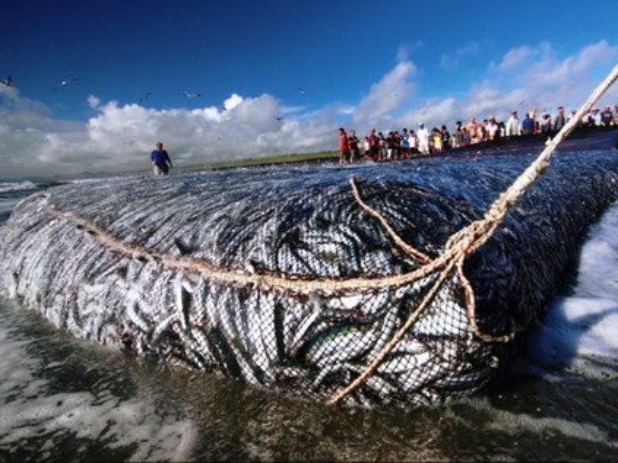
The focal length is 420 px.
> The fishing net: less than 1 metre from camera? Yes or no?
No
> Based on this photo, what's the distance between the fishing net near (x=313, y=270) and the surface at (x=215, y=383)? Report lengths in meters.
As the crow flies, the fishing net near (x=313, y=270) to the surface at (x=215, y=383) is 1.27 metres.
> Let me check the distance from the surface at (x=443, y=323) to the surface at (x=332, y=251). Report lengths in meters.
The distance separating the surface at (x=443, y=323) and the surface at (x=332, y=251) is roughly 0.96 metres.
